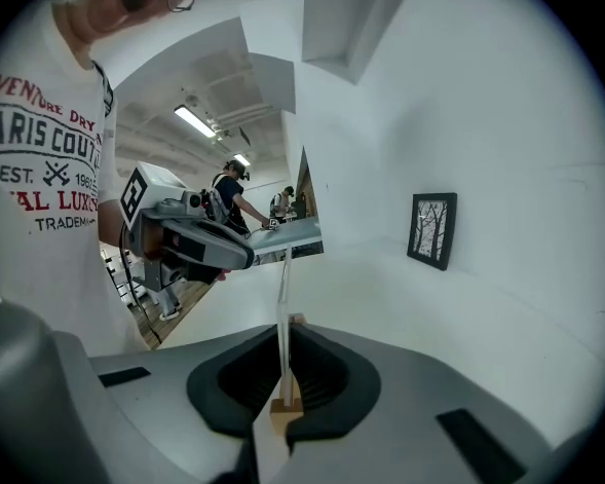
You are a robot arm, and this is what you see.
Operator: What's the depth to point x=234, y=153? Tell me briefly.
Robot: Around 3.94 m.
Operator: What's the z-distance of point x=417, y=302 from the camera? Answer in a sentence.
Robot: It's about 0.22 m away.
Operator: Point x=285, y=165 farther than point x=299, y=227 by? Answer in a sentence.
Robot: It's 3.24 m deeper.
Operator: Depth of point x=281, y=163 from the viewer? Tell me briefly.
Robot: Maybe 4.57 m.
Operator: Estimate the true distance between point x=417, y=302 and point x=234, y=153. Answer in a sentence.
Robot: It comes to 5.06 m.
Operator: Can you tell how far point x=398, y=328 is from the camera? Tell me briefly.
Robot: Approximately 0.19 m.
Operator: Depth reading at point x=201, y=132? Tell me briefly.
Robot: Roughly 2.32 m from the viewpoint.
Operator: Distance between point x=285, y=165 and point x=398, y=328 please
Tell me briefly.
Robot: About 5.10 m.
